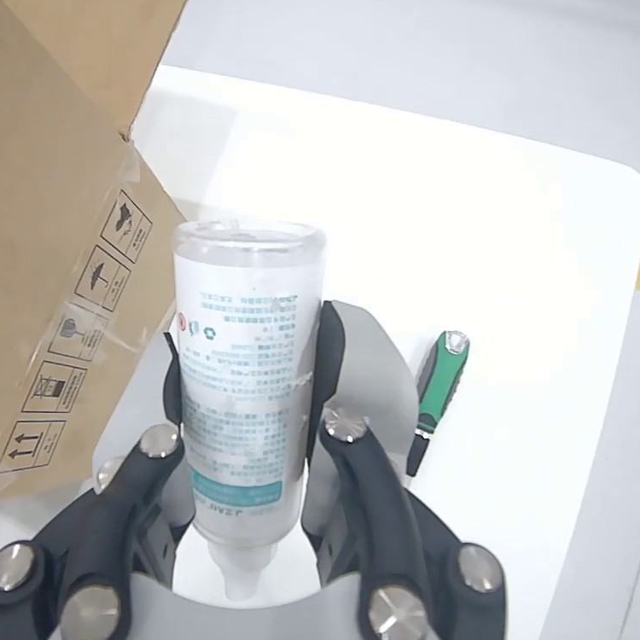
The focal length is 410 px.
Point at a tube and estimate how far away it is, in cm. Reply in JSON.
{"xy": [247, 288], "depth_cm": 9.5}
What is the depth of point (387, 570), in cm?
6.4
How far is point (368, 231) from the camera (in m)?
0.378
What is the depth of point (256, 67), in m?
1.171
